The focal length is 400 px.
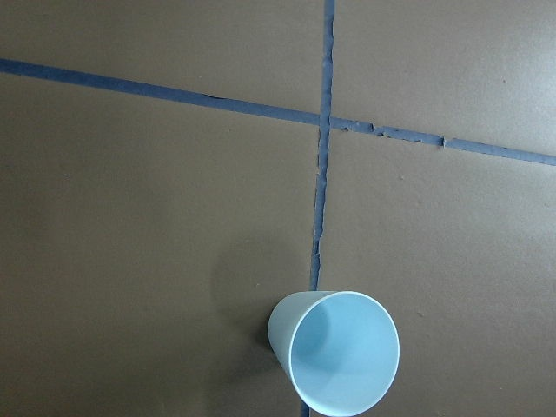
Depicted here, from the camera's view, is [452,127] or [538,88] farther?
[538,88]

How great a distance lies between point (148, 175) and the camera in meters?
0.306

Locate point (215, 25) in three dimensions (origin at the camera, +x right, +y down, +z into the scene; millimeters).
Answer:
(-51, -151, 330)

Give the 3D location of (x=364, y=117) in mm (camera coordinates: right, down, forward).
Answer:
(78, -84, 366)

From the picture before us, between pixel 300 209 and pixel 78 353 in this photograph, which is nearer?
pixel 78 353

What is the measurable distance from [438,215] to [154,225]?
258 mm

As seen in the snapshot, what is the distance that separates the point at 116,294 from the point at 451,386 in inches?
12.14

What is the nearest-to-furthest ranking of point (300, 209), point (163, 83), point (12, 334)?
point (12, 334) → point (163, 83) → point (300, 209)

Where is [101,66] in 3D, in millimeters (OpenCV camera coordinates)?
(-132, -108, 301)

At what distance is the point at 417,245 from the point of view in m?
0.375

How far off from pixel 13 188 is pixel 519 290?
0.457 m

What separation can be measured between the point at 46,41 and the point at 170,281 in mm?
197

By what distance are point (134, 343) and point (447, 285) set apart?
28.1 cm

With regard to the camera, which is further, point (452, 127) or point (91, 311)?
point (452, 127)

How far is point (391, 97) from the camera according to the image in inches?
14.81

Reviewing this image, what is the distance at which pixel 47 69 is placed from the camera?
289 millimetres

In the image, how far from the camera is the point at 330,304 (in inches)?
12.48

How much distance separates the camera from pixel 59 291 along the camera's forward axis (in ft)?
0.927

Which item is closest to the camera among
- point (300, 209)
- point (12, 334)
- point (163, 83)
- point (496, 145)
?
point (12, 334)

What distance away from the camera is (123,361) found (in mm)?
292

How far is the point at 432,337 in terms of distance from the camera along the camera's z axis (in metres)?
0.374

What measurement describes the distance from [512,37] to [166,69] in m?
0.362

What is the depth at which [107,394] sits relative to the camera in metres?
0.287
